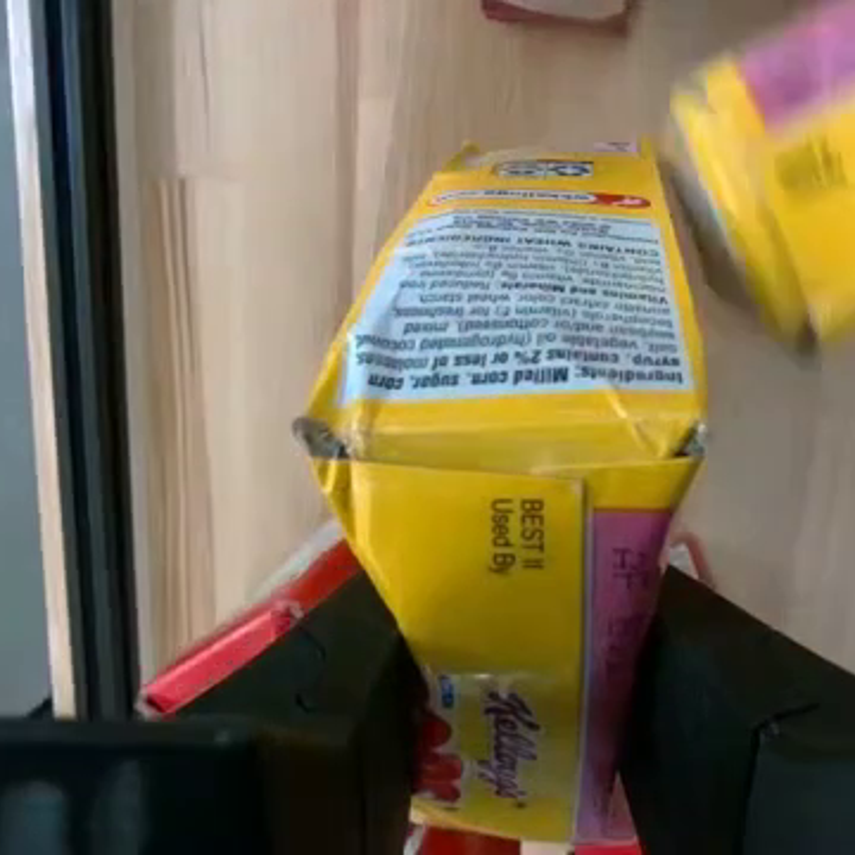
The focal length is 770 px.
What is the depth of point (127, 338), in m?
0.303
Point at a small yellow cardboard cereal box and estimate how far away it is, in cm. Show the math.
Location: (511, 407)
Edges: (326, 495), (685, 495)
Span in pixels = 685 - 326 = 359 px
Physical span: about 3.1 cm
Distance from the camera = focal length * physical span / span in pixels = 770 * 3.1 / 359 = 6.6 cm
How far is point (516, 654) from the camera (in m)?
0.073
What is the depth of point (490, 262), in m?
0.087
